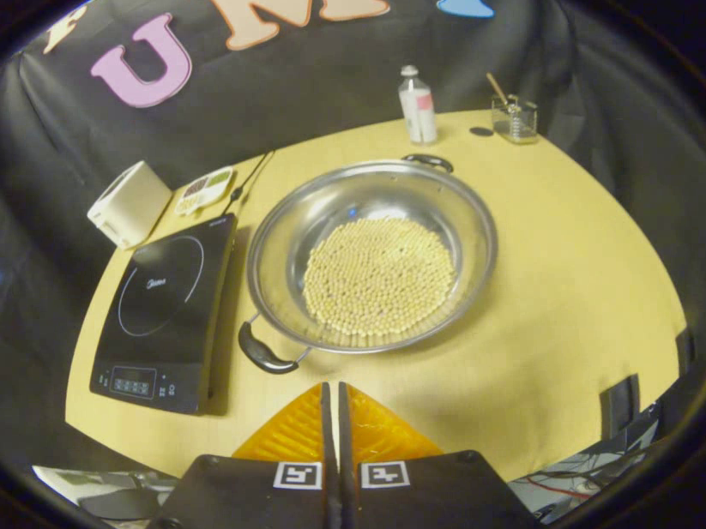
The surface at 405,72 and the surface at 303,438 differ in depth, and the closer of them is the surface at 303,438.
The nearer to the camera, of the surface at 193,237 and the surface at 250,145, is the surface at 193,237.
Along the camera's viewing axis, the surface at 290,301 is 31.4 cm out.
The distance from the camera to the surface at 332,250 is 36.1 cm.
